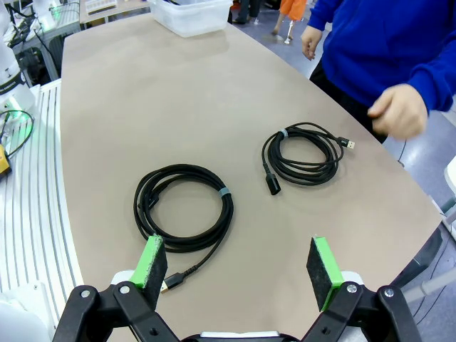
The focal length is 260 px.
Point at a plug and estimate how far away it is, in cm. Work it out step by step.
Position in the image: (273, 183)
Edge pixels: (268, 172), (276, 193)
Span in the image = √((276 − 268)² + (193 − 172)²) = 22 px
Real span ≈ 3.5 cm
Distance from the camera = focal length × real span ÷ span in the image = 260 × 3.5 ÷ 22 = 41.4 cm
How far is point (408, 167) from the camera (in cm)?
168.8
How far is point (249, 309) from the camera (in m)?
0.290
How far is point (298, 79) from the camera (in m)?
0.606
